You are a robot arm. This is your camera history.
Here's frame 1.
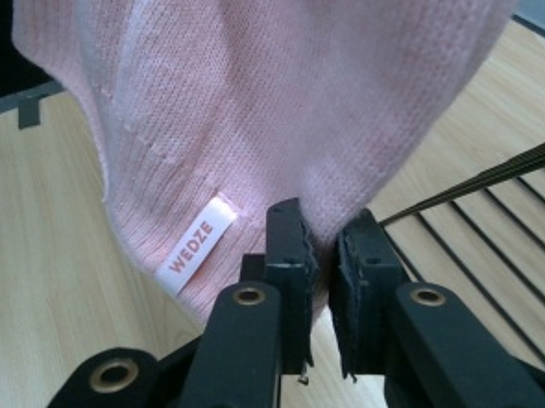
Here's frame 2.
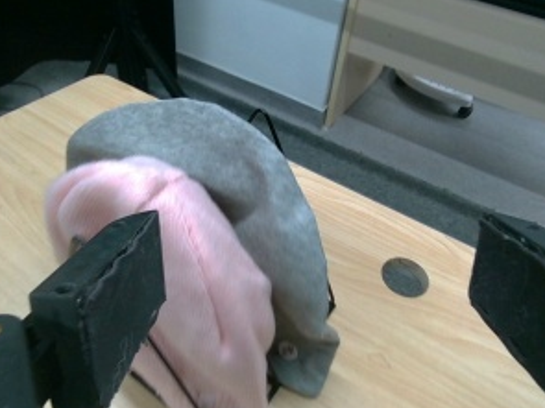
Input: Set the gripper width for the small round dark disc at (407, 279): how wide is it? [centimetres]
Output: I'd put it at 5 cm.
